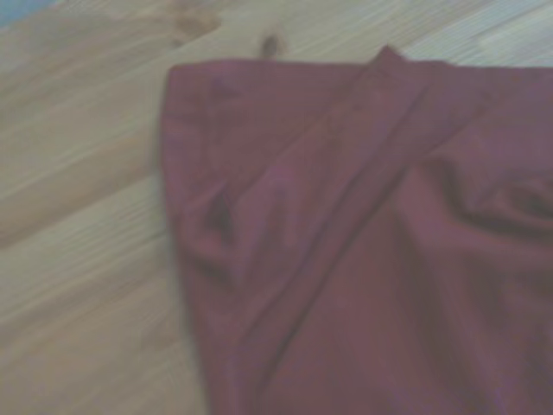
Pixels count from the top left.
Of pixel column 235, row 376 and pixel column 504, row 65, the one farther from the camera is pixel column 504, row 65.
Seen from the camera, the shorts seen at column 363, row 251 lies at a depth of 0.314 meters.
The direct distance between the shorts seen at column 363, row 251 and pixel column 549, row 135 works out to 0.135 meters.
